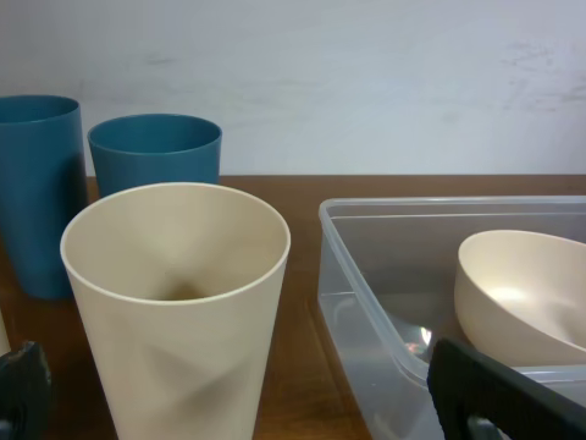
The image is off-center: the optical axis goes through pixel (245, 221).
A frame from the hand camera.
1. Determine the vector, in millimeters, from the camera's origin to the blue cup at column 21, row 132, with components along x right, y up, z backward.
(-158, 63, -279)
